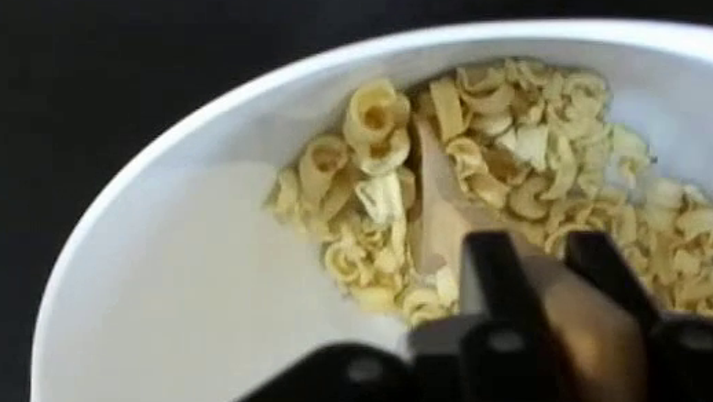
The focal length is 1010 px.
Query: The point at <537, 340> is how far from the camera?
Result: 12.9 centimeters
Query: How far does the camera sit from the point at <0, 388>?
Result: 54.3 centimeters
Query: Depth to the point at <35, 304>, please.
Result: 51.1 centimeters
Query: Is the point at <478, 388> in front of the point at <21, 226>, as seen from the camera? True or false?
Result: true
Query: What is the Euclidean distance between the point at <21, 226> and the point at <35, 304>?
Result: 4.6 centimeters
